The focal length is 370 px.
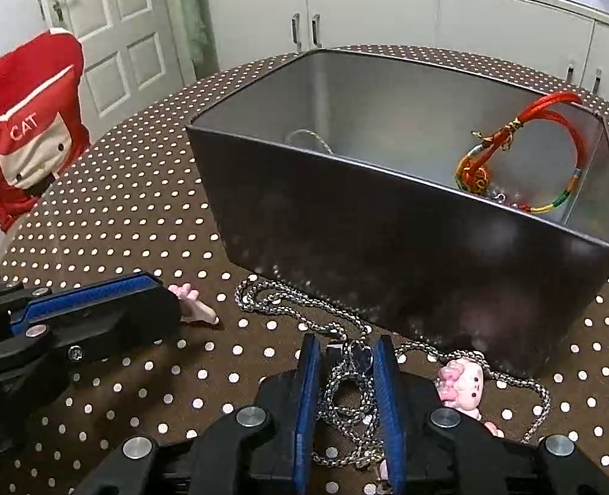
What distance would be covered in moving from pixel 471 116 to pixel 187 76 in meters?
2.339

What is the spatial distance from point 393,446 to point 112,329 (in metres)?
0.081

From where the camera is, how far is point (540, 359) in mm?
99

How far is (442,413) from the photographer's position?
7.5cm

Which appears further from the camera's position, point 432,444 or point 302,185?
point 302,185

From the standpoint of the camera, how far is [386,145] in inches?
7.41

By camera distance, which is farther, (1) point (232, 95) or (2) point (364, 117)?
(2) point (364, 117)

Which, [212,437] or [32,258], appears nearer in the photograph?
[212,437]

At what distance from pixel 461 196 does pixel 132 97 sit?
2079mm

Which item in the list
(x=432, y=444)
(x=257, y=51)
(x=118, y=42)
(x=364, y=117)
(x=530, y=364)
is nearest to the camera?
(x=432, y=444)

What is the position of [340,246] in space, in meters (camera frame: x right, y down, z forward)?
(0.011, 0.000, 0.116)

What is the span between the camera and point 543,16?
58.4 cm

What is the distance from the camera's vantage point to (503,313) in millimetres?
95

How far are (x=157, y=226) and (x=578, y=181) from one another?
207 millimetres

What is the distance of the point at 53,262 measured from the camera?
18.0 centimetres

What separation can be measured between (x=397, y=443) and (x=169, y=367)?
0.305 ft

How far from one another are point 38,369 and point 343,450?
0.091 metres

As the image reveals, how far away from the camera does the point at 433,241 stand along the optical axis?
0.305 feet

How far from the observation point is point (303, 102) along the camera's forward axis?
18.2cm

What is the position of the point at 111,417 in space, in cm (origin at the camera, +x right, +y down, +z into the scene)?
(-7.4, 6.2, 11.7)

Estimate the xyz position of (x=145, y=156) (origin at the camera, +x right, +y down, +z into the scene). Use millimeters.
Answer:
(-116, -65, 248)

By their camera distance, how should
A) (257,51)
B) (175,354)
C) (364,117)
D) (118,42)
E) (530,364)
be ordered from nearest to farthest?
1. (530,364)
2. (175,354)
3. (364,117)
4. (257,51)
5. (118,42)

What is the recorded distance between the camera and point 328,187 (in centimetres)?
10.2
